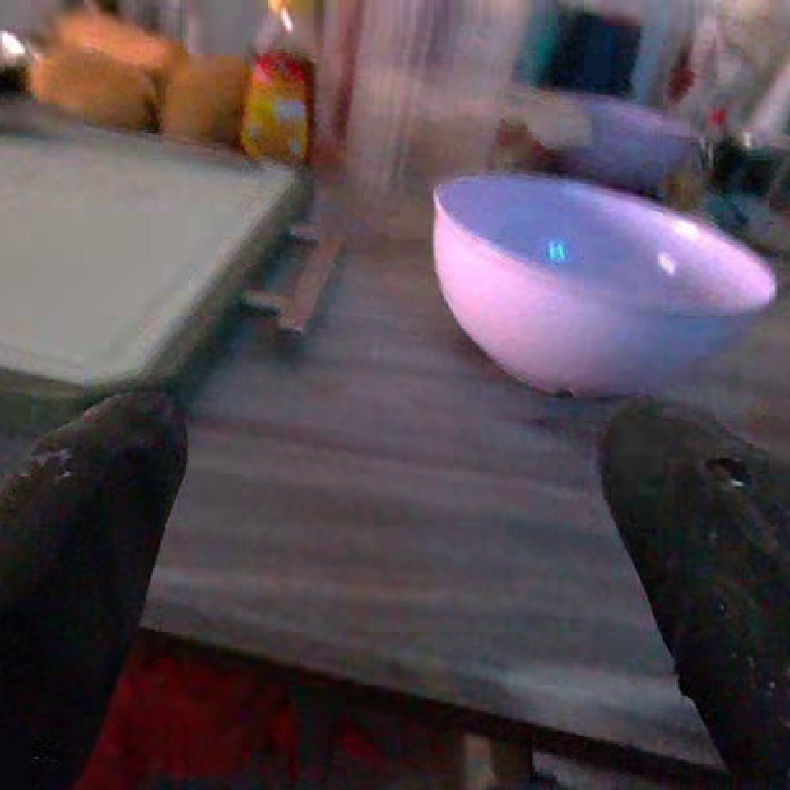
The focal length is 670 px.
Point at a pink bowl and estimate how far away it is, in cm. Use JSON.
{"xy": [594, 292], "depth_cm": 22.3}
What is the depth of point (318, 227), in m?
0.399
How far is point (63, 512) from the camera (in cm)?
6.5
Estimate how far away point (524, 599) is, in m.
0.199
